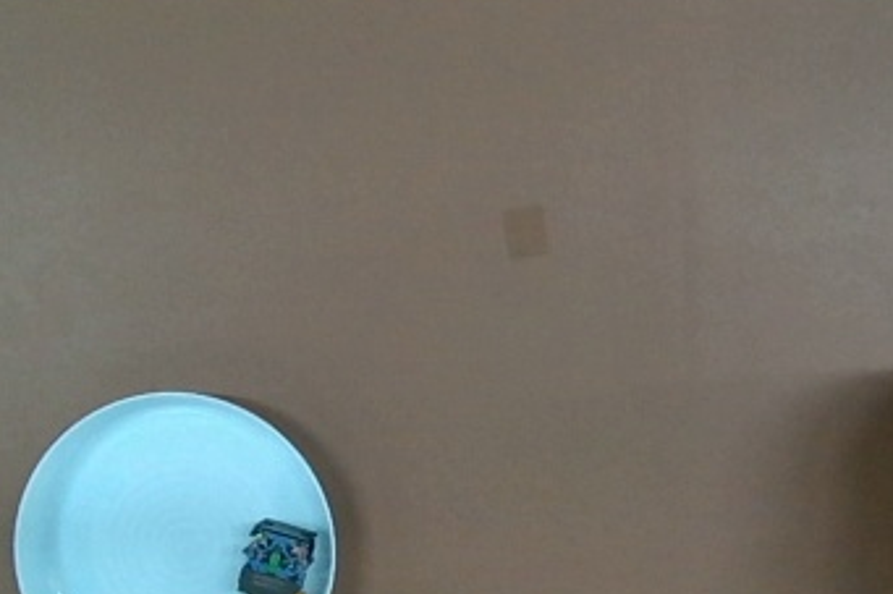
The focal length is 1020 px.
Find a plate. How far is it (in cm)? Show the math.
Location: (142, 503)
Opposite edges: (17, 550), (333, 550)
Apparent size = 333 - 17 = 316 px
Actual size ≈ 18.4 cm
Distance = focal length × actual size / apparent size = 1020 × 18.4 / 316 = 59.4 cm
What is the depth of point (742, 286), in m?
0.59
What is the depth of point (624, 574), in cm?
60.5
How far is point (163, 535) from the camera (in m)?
0.60
